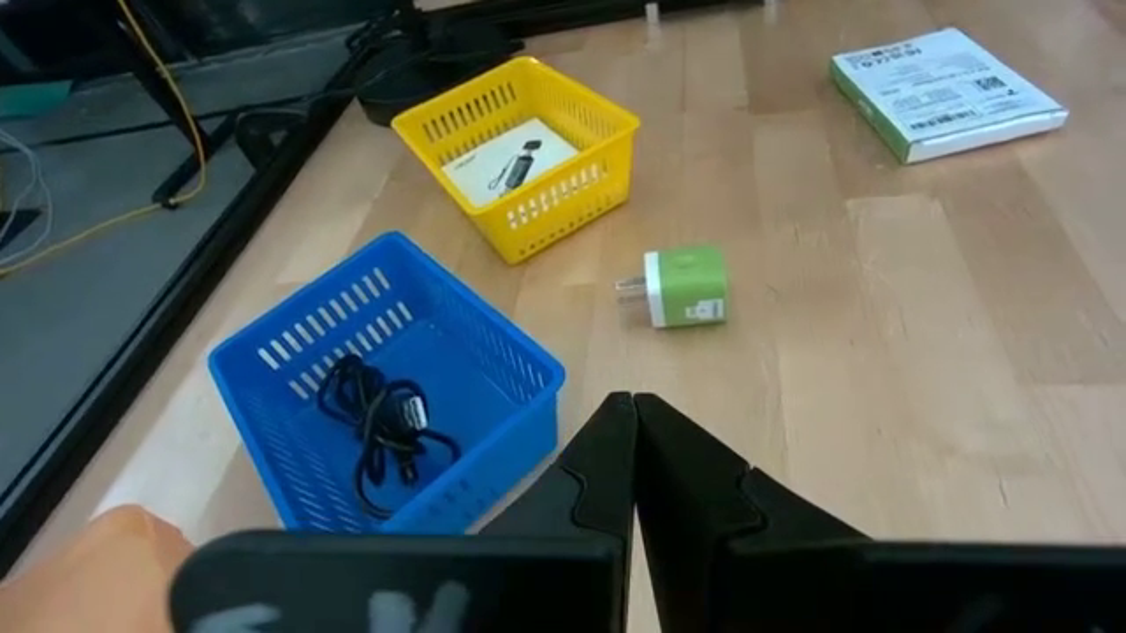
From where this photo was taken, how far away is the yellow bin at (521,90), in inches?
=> 16.8 inches, roughly.
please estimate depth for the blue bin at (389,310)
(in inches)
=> Depth: 12.7 inches.
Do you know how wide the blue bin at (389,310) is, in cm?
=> 11.1 centimetres
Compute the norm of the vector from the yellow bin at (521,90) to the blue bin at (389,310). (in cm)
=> Best guess: 20.7 centimetres.
